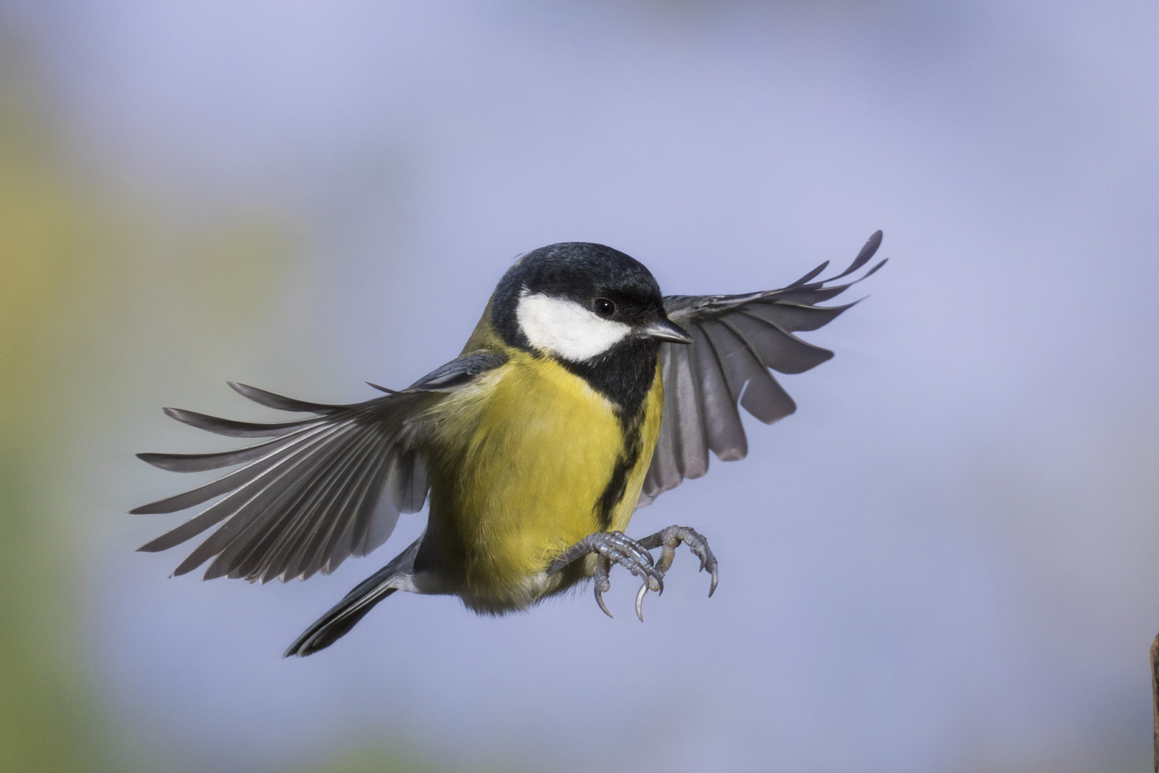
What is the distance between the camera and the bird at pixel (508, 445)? 24.5 centimeters.
